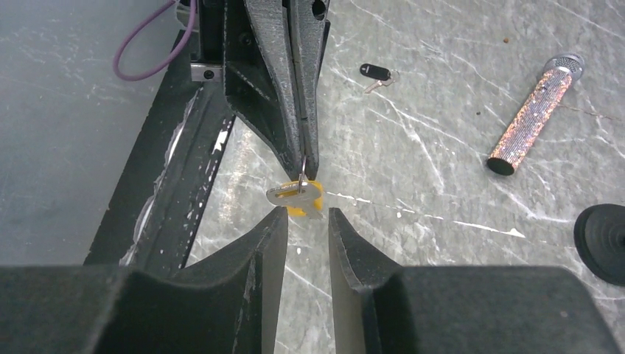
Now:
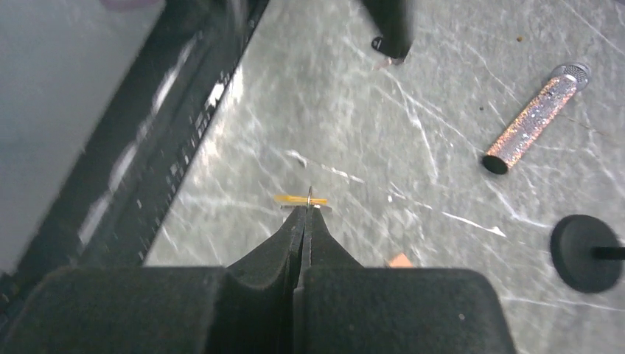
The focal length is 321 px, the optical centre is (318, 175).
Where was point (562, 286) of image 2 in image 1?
[596, 282]
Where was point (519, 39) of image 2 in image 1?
[505, 40]
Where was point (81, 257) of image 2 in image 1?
hidden
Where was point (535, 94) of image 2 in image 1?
[531, 91]
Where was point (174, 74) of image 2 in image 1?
[181, 128]
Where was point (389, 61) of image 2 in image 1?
[379, 83]
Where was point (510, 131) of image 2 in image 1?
[510, 131]
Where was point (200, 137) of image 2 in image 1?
[211, 182]
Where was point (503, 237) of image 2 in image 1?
[523, 237]
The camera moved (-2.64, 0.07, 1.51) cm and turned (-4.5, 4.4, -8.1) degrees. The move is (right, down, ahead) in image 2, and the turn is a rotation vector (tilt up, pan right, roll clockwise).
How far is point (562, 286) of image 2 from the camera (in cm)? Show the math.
Same point in image 1: (596, 282)
Lens distortion: small
Corrected for the turn = (596, 282) rotated by (4.5, -4.4, 8.1) degrees = (535, 282)
Parallax in x = 535 - 562 = -27 px
Pixels from centre = 535 - 318 = 217 px
Depth = (focal length × move right - pixels from centre × move ahead) / parallax = (321 × (-2.64) - 217 × 1.51) / (-27) = (-847.44 - 327.67) / (-27) = -1175.11 / (-27) = 43.5 cm
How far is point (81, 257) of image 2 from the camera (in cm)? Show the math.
Same point in image 1: hidden, so can't triangulate
Estimated depth ≈ 35.0 cm
